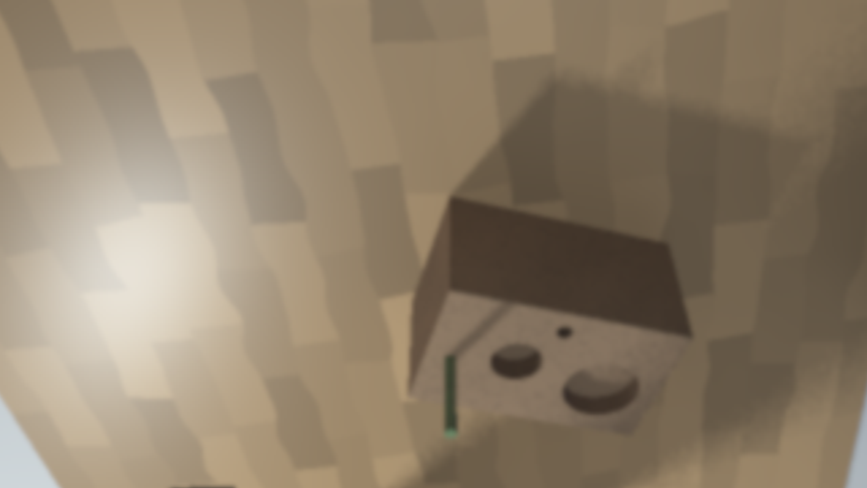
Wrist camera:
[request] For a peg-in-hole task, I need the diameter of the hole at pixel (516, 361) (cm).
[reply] 2 cm
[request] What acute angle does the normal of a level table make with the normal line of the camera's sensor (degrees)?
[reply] 42 degrees
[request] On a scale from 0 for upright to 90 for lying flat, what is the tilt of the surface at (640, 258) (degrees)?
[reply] 0 degrees
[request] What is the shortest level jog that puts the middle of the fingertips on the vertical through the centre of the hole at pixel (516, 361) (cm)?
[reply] 16 cm
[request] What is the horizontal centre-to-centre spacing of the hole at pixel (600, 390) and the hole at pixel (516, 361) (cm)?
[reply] 3 cm
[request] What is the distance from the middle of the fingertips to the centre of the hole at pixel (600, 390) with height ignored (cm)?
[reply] 18 cm
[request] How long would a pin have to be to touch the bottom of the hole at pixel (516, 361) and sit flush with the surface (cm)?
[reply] 1 cm
